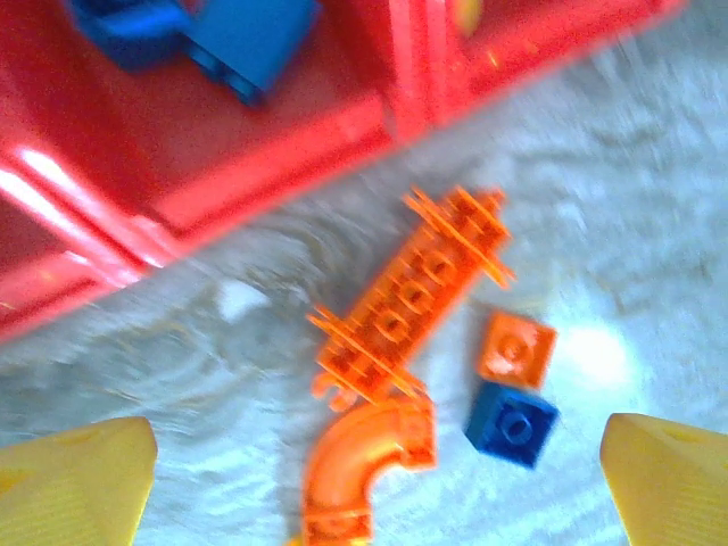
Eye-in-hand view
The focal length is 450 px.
**with the gripper stationary, does the long orange brick at (410, 298) need to move left to line up with it? (Y/N)**
Y

**Lateral avoidance of the small orange square at (516, 348): which direction should the gripper move?**
Left

**how far and which way, in camera directions (left/right, up/down, forward/back), is the blue cube at (511, 423) from the long orange brick at (410, 298)? (Unit: cm)**
Right 4.8cm / down 5.8cm / forward 1.1cm

